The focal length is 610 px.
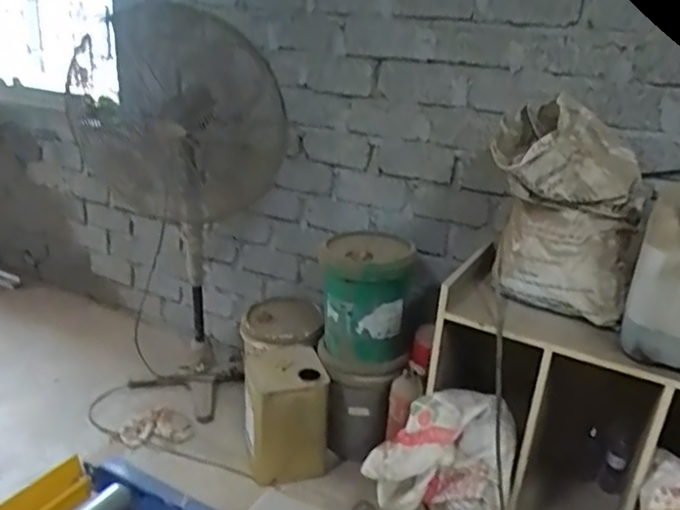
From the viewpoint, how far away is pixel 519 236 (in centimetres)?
163.6

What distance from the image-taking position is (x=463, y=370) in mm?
1673

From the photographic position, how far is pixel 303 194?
219.3cm

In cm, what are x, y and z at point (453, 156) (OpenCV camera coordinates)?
(36.2, -31.2, 193.4)

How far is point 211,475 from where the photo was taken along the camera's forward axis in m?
1.956

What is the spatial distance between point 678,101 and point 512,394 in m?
0.899

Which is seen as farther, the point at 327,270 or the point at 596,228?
the point at 327,270

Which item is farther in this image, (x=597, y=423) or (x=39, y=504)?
(x=597, y=423)

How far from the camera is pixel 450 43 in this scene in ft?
6.127

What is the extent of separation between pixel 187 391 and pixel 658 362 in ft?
5.339

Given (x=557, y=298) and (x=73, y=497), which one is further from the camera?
(x=557, y=298)

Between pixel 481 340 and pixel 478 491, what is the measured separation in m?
0.390

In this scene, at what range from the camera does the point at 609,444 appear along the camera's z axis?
1.853 m

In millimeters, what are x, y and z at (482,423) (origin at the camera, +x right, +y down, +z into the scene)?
(374, 442, 1597)

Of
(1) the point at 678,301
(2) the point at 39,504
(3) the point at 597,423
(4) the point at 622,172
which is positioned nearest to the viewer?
(2) the point at 39,504

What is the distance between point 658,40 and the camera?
158.5 centimetres

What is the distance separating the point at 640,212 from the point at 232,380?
59.13 inches

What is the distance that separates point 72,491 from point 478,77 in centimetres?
154.1

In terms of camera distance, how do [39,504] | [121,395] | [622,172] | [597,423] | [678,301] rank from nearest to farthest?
1. [39,504]
2. [678,301]
3. [622,172]
4. [597,423]
5. [121,395]

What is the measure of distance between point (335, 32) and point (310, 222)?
0.665 meters

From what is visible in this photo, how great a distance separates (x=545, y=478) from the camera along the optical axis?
1.925m

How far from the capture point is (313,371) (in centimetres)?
193.1

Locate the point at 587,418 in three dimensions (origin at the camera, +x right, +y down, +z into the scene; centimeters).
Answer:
(76.7, 50.6, 188.8)
